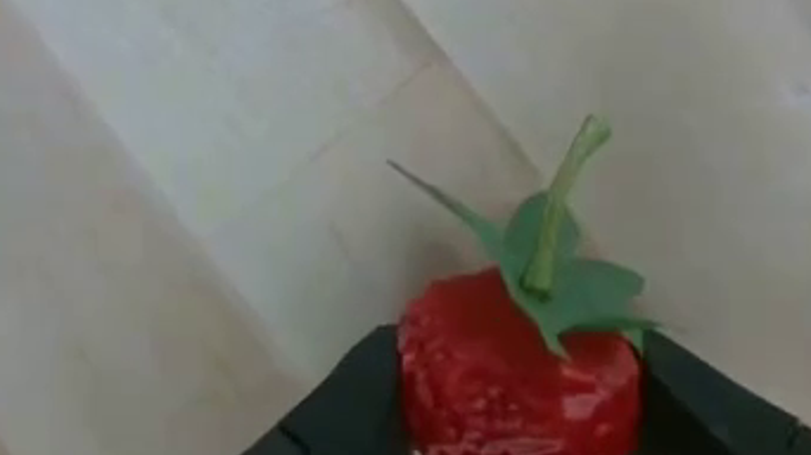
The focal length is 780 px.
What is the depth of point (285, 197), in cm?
11.1
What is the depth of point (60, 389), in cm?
11.4
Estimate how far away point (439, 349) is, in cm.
9.1
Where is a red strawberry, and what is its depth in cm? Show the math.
Position in the image: (518, 330)
Endpoints: (402, 352), (629, 302)
Apparent span = √((629 − 402)² + (352 − 302)²) = 232 px
True span ≈ 2.9 cm
Distance from the camera = focal length × true span ÷ apparent span = 780 × 2.9 ÷ 232 = 9.8 cm
